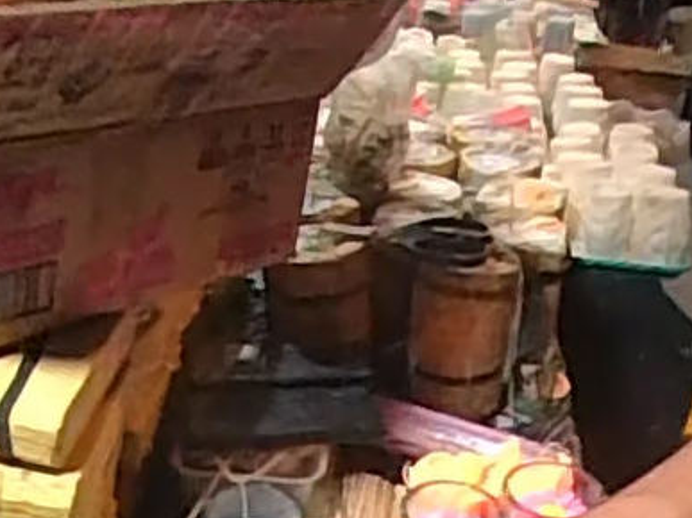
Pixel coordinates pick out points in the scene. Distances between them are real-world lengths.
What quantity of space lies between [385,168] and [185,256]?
0.459 metres

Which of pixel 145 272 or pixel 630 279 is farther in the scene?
pixel 630 279

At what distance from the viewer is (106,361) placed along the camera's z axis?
0.716 meters

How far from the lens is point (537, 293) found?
105.8 centimetres

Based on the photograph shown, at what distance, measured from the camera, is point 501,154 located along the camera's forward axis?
1.280 metres

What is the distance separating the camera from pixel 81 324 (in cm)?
71.2

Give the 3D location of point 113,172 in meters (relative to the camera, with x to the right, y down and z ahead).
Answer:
(-0.139, -0.052, 0.687)

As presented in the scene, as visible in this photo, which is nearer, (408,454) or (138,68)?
(138,68)

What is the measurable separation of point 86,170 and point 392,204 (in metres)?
0.497

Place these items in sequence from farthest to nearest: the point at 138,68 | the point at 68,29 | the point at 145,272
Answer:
the point at 145,272
the point at 138,68
the point at 68,29

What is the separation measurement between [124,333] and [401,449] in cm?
29.8

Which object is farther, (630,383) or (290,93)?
(630,383)

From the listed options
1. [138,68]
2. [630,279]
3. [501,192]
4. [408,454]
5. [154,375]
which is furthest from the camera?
[630,279]

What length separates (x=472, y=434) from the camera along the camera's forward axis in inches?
37.86

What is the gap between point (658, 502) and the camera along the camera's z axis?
0.376 meters

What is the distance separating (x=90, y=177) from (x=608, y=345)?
0.921 m

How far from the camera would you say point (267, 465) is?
2.831 feet

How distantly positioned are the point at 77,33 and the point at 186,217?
0.669 feet

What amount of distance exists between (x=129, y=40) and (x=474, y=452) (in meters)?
0.482

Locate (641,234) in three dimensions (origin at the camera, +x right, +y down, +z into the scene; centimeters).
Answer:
(38.8, -3.2, 150.3)

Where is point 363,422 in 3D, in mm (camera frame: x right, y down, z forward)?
(15, 134, 934)

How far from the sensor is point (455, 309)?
100.2 centimetres

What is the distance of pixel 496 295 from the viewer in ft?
3.295
